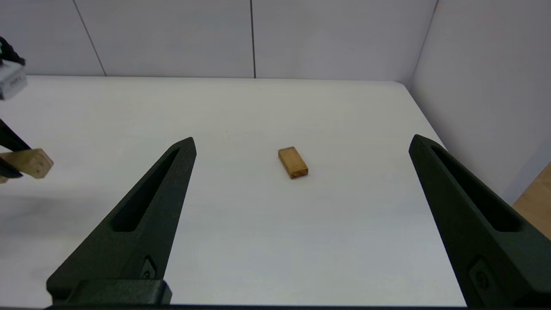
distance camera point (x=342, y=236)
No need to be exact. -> roughly 354 mm
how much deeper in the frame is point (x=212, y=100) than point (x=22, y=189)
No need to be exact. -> roughly 211 mm
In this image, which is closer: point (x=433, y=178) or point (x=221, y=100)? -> point (x=433, y=178)
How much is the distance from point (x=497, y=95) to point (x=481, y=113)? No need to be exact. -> roughly 41 mm
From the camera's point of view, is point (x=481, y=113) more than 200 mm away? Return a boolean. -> true
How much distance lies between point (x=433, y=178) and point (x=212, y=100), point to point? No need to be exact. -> roughly 585 mm
